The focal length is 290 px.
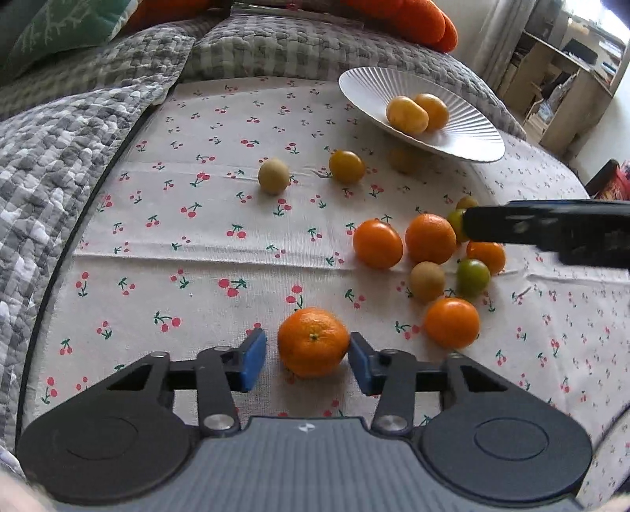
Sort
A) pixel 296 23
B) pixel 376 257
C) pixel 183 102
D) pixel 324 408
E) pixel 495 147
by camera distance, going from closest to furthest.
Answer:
1. pixel 324 408
2. pixel 376 257
3. pixel 495 147
4. pixel 183 102
5. pixel 296 23

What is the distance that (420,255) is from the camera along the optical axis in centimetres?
20.0

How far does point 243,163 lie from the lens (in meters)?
0.243

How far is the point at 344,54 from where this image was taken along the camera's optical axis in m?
0.331

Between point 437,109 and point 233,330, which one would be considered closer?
point 233,330

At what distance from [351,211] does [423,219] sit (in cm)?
5.9

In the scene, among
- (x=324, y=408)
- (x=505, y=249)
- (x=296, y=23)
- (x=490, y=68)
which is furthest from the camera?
(x=490, y=68)

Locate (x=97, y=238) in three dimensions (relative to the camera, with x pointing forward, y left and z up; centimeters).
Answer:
(18.2, 15.8, 2.3)

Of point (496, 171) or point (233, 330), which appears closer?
point (233, 330)

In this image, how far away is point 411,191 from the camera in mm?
254

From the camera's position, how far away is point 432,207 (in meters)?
0.247

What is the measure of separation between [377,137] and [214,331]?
26.0 cm

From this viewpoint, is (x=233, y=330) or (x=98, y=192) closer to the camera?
(x=233, y=330)

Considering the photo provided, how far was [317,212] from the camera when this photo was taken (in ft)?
0.730

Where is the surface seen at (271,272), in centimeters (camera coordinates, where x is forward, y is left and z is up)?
(18.9, 2.2, -0.2)

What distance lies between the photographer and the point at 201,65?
0.308m

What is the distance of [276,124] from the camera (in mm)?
283

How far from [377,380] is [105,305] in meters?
0.168

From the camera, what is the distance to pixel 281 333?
0.472 feet

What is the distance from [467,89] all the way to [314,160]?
34.5 cm

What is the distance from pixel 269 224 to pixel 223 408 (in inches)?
6.29

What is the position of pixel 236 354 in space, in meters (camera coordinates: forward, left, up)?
(0.108, 0.027, -0.033)

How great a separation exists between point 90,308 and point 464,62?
8.698ft
